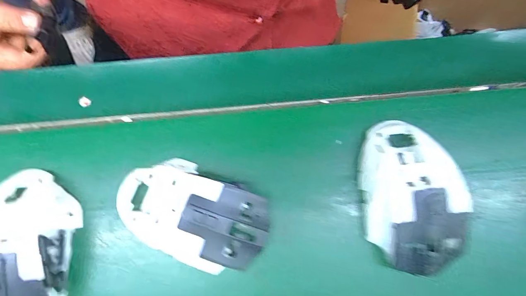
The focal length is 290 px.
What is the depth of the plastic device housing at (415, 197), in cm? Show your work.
Endpoints: (413, 124), (414, 274)
True span ≈ 11.2 cm
Span in pixels = sqrt((414 - 413)^2 + (274 - 124)^2) = 150 px
Distance from the camera = focal length * true span / span in pixels = 290 * 11.2 / 150 = 21.7 cm
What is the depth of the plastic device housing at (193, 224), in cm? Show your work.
Endpoints: (123, 179), (262, 249)
True span ≈ 11.2 cm
Span in pixels = sqrt((262 - 123)^2 + (249 - 179)^2) = 156 px
Distance from the camera = focal length * true span / span in pixels = 290 * 11.2 / 156 = 20.8 cm
